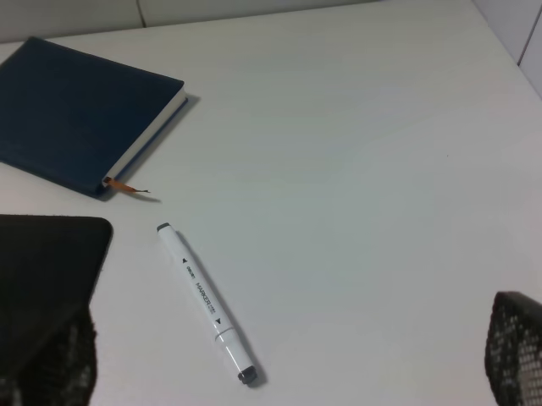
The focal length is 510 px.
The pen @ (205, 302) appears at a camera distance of 387 mm.
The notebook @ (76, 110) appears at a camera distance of 527 mm.
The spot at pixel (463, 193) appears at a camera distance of 464 mm.
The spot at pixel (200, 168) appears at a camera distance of 496 mm.
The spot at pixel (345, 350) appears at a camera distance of 376 mm.
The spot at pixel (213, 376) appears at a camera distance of 367 mm.
